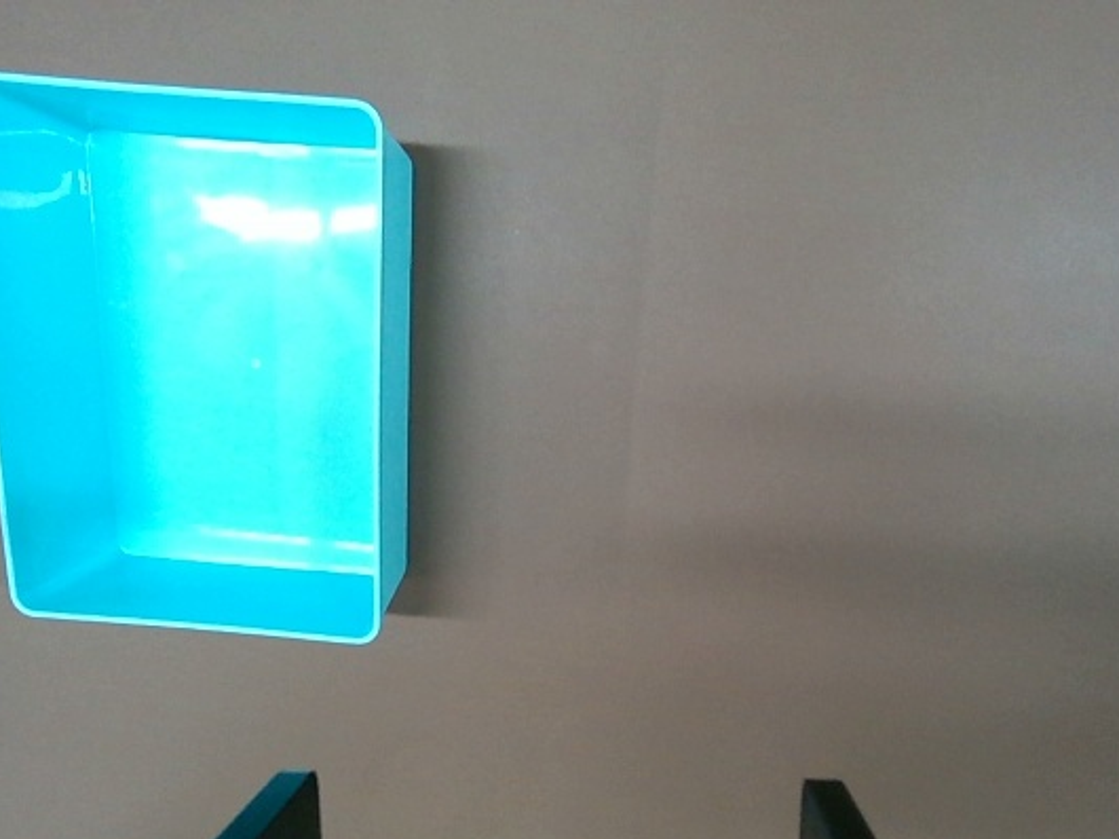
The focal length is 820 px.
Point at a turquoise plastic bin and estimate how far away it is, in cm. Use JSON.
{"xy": [191, 252], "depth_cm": 56.1}
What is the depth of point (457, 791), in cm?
65.6
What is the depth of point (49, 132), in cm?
51.6
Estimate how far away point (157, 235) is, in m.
0.559
